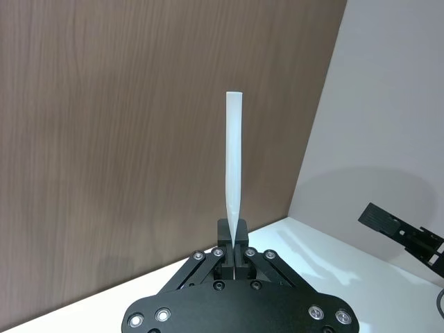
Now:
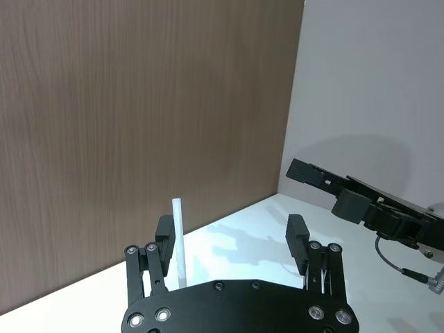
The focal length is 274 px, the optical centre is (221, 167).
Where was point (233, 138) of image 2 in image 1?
[256, 156]
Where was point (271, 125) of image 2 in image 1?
[292, 147]
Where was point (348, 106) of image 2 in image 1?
[374, 137]
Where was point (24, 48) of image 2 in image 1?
[70, 39]
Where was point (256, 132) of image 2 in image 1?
[278, 152]
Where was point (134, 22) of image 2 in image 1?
[183, 26]
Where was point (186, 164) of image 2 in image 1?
[209, 179]
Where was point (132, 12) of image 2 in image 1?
[183, 15]
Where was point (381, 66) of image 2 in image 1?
[413, 100]
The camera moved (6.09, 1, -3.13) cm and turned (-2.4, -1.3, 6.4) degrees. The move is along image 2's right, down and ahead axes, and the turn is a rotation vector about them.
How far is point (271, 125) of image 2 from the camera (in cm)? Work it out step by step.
Same point in image 1: (292, 147)
Lens distortion: small
Without the rotation = (292, 147) rotated by (2.4, 1.3, -6.4) degrees = (296, 127)
Parallax in x = 296 − 271 = 25 px
Pixels from centre = 296 − 221 = 75 px
Depth = (focal length × move right − pixels from centre × move ahead) ÷ parallax = (274 × 6.09 − 75 × (-3.13)) ÷ 25 = (1668.66 − (-234.75)) ÷ 25 = 1903.41 ÷ 25 = 76.1 cm
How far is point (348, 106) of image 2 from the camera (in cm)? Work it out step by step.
Same point in image 1: (374, 137)
Lens distortion: small
Without the rotation = (374, 137) rotated by (2.4, 1.3, -6.4) degrees = (378, 107)
Parallax in x = 378 − 348 = 30 px
Pixels from centre = 378 − 221 = 157 px
Depth = (focal length × move right − pixels from centre × move ahead) ÷ parallax = (274 × 6.09 − 157 × (-3.13)) ÷ 30 = (1668.66 − (-491.41)) ÷ 30 = 2160.07 ÷ 30 = 72.0 cm
